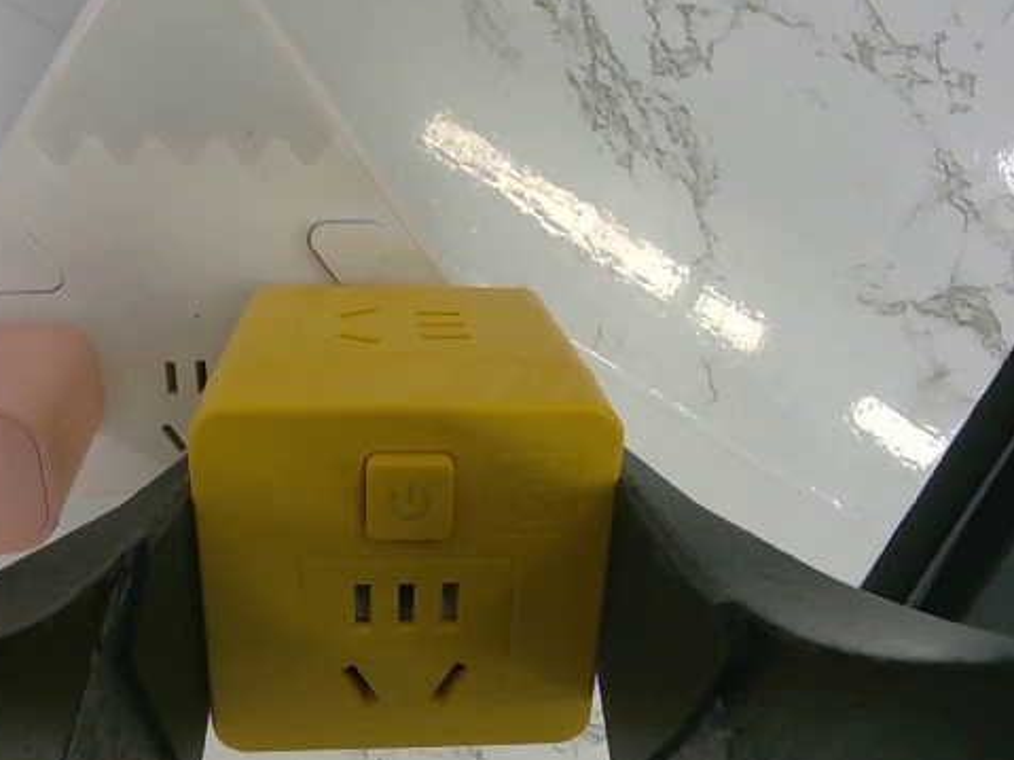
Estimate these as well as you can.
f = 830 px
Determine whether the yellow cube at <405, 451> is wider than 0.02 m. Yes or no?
Yes
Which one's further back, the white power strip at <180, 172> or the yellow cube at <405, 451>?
white power strip
